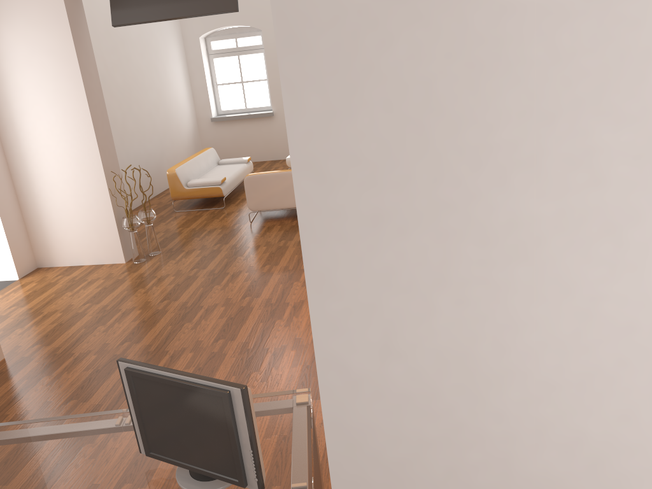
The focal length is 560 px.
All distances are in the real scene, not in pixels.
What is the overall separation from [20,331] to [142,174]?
483 cm

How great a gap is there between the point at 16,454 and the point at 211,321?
2.69m

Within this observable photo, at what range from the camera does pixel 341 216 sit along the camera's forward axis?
92 cm

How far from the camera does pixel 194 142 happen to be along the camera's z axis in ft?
38.5

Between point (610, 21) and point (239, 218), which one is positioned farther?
point (239, 218)

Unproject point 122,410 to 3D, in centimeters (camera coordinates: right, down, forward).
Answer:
(-84, 69, 234)

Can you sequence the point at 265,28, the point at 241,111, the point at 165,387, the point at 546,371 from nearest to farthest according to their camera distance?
the point at 546,371 → the point at 165,387 → the point at 265,28 → the point at 241,111

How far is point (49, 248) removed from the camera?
6598 millimetres

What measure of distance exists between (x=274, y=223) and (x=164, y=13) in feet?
9.27

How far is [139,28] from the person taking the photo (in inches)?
378

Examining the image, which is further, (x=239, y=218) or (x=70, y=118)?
(x=239, y=218)

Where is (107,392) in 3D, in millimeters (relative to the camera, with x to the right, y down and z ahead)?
(-1507, 1023, 3901)

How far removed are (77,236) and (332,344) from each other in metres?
6.20

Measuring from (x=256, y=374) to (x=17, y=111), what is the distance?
427cm

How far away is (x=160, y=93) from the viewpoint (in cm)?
1028

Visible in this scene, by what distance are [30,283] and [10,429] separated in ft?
14.4

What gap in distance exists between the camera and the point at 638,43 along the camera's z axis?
2.56 ft

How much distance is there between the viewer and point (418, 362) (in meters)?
0.99

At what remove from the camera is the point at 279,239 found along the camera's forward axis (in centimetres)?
678

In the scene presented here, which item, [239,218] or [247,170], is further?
[247,170]

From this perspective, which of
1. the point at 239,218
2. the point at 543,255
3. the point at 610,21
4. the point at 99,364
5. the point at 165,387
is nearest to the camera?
the point at 610,21

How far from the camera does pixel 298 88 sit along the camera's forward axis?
0.86 meters

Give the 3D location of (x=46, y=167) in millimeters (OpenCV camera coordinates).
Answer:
(-3101, -857, 6256)
